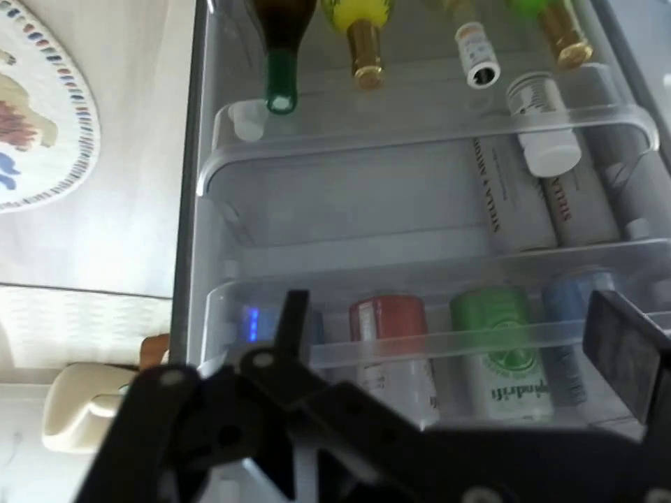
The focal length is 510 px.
In this image, the point at (129, 40) is behind the blue-topped soda can at (571, 300) by roughly 1118 mm.
From where the picture was taken, the green-topped can at (493, 311) is about 423 mm away.
Between the point at (635, 158) and the point at (296, 417), the one lying at greater depth is the point at (635, 158).
The z-distance from the camera to the red-topped can at (392, 322) is 414 mm.
The depth at the point at (636, 246) is 416 mm.
Seen from the camera, the point at (254, 211) lies at a depth of 525 mm.
From where the picture was taken, the point at (166, 100) is about 1790 mm away.
